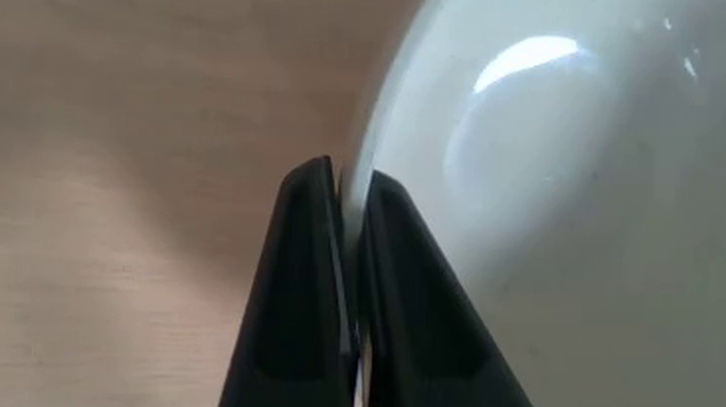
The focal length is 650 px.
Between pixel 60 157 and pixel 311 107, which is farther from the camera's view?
pixel 311 107

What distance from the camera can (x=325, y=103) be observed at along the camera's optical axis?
18.3cm

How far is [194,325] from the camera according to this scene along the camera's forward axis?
15.3 cm

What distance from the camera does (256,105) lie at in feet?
0.554

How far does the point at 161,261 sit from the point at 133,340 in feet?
0.064

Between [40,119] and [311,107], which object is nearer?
[40,119]

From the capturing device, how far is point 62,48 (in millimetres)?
139

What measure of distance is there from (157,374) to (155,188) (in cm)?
4.4

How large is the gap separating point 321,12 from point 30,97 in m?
0.085

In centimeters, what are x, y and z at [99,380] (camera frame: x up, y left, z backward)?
(-3.9, 5.9, -13.7)

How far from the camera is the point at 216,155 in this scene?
0.526ft

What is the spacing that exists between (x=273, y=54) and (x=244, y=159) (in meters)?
0.031

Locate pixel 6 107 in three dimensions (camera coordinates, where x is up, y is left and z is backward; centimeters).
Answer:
(2.1, 7.6, -13.1)

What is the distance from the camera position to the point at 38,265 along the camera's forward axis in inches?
5.18

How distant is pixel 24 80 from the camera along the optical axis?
0.133m

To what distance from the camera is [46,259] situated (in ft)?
0.435

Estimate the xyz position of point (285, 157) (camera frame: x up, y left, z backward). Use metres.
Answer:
(0.013, 0.021, -0.173)

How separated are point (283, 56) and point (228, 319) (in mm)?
72

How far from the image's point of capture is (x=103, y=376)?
0.138 metres

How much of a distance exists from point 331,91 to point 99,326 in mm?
90
